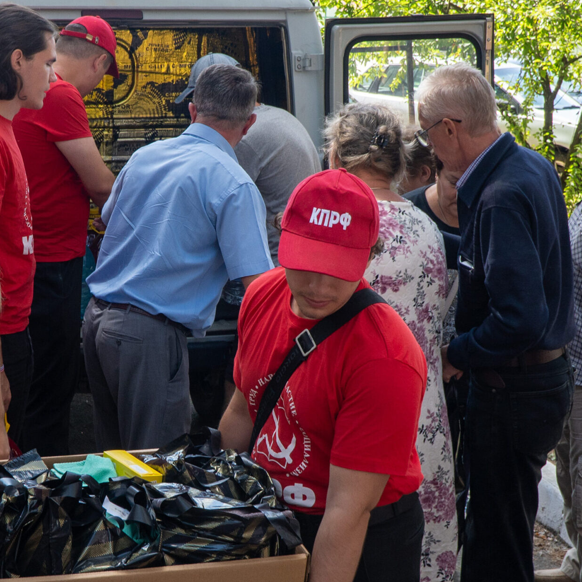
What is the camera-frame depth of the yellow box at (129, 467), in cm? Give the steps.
Opposite edges: (105, 450), (157, 482)
True span parallel to the image plane ≈ 14.9 cm
Apparent span = sqrt((157 - 105)^2 + (482 - 450)^2) = 61 px
Focal length ≈ 870 px
Distance = focal length * true span / apparent span = 870 * 14.9 / 61 = 212.5 cm
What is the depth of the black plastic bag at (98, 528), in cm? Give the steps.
Opposite edges: (49, 499), (149, 499)
True span parallel to the image plane ≈ 20.7 cm
Apparent span = 149 - 49 = 100 px
Distance = focal length * true span / apparent span = 870 * 20.7 / 100 = 180.1 cm
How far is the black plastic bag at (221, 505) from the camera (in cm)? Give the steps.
Opposite edges: (156, 520), (298, 521)
True span parallel to the image plane ≈ 30.1 cm
Apparent span = sqrt((298 - 156)^2 + (521 - 520)^2) = 142 px
Distance = focal length * true span / apparent span = 870 * 30.1 / 142 = 184.4 cm
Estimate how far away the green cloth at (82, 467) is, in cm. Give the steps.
Opposite edges: (53, 465), (117, 472)
True span parallel to the image plane ≈ 15.8 cm
Apparent span = sqrt((117 - 53)^2 + (472 - 465)^2) = 64 px
Distance = focal length * true span / apparent span = 870 * 15.8 / 64 = 214.8 cm
